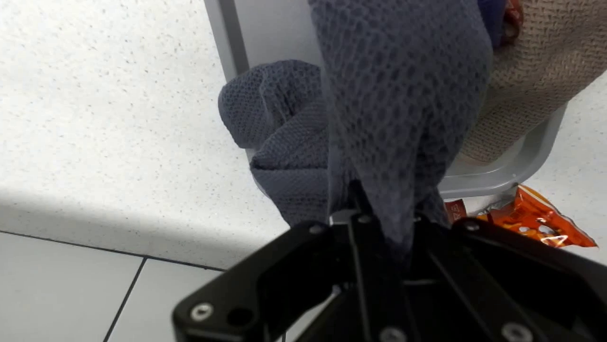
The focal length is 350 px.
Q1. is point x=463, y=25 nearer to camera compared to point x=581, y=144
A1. Yes

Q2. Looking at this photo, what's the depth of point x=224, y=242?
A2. About 0.460 m

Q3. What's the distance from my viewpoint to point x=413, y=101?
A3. About 0.117 m

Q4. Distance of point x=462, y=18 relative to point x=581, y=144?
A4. About 0.327 m

